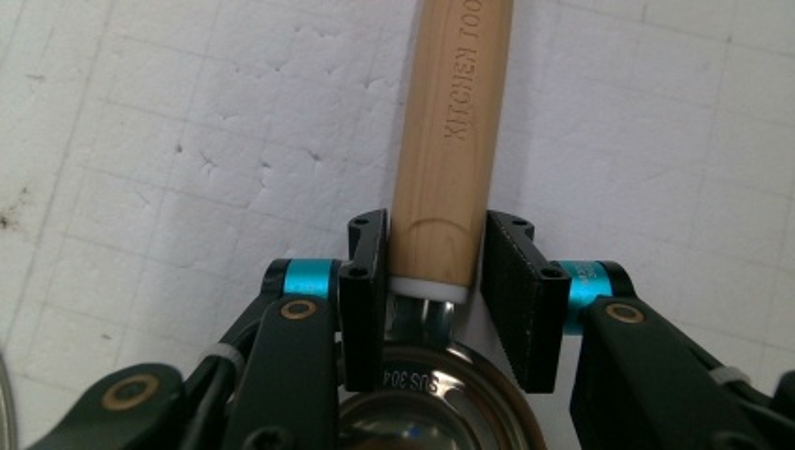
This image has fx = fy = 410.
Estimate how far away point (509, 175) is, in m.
0.111
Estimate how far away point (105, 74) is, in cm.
11.5
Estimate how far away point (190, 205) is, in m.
0.112
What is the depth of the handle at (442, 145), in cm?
8.5
